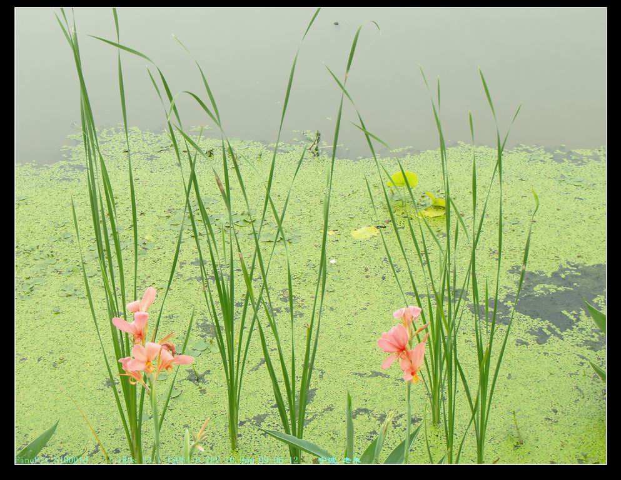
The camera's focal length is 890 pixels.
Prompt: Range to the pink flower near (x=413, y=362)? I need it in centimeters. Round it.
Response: The depth is 209 centimeters.

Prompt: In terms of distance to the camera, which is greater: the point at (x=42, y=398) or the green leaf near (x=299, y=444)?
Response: I'd go with the point at (x=42, y=398).

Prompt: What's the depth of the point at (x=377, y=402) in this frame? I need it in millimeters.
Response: About 3235 millimeters.

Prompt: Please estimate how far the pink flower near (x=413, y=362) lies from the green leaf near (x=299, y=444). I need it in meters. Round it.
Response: It's about 0.38 meters.

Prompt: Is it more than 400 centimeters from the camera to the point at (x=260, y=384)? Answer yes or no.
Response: No.

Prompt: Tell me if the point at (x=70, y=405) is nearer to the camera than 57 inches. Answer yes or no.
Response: No.

